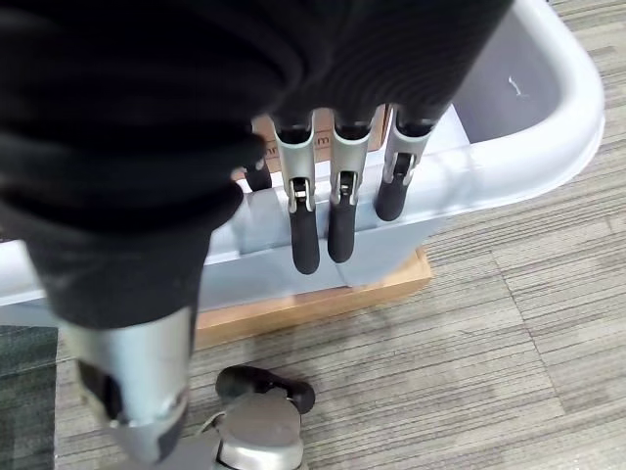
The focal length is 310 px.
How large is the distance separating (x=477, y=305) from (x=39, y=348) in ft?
2.739

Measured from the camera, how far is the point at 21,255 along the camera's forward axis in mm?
192

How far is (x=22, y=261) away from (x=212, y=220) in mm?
198

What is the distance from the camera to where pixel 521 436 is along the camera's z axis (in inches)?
19.23

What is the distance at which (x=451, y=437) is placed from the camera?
50.0 centimetres

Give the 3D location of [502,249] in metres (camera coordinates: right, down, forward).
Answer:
(0.377, -0.004, 0.577)

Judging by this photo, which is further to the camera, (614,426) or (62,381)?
(62,381)

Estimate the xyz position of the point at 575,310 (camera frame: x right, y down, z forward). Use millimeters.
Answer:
(473, 101, 531)

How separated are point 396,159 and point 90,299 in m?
0.108

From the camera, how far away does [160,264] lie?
0.062 meters

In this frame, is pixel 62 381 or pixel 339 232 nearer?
pixel 339 232

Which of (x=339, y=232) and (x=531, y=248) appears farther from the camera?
(x=531, y=248)

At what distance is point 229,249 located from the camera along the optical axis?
0.156 meters

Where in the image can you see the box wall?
(547,126)

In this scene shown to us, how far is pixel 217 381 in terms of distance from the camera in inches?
21.96

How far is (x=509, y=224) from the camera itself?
59.1 centimetres

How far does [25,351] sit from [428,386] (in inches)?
30.08

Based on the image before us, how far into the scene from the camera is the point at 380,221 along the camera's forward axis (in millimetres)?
175
